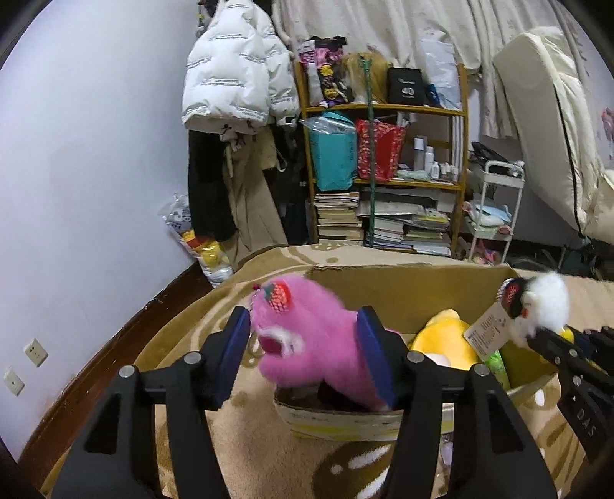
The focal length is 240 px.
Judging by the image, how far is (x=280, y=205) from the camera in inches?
43.15

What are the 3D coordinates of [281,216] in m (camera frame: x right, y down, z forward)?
(-0.103, -0.160, 1.101)

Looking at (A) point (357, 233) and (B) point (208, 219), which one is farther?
(A) point (357, 233)

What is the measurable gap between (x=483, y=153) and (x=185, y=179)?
1.320m

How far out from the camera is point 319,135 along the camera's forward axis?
844mm

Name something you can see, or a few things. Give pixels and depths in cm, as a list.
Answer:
- fuzzy pink plush bear [307, 338]: 12.8 cm

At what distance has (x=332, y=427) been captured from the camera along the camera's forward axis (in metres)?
0.136

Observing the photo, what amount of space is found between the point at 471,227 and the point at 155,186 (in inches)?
54.60

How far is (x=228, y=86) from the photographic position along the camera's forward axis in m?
0.561

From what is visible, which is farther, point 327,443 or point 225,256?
point 225,256

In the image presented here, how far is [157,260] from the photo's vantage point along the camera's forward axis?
963 mm

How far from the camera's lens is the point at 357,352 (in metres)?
0.117

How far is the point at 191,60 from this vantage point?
0.528 m

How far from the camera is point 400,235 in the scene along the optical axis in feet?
3.416

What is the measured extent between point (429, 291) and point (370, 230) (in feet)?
2.563

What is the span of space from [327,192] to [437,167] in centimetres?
52.9

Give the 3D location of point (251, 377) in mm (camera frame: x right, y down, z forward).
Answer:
(-65, 158, 261)

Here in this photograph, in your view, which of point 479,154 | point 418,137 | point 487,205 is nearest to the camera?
point 479,154
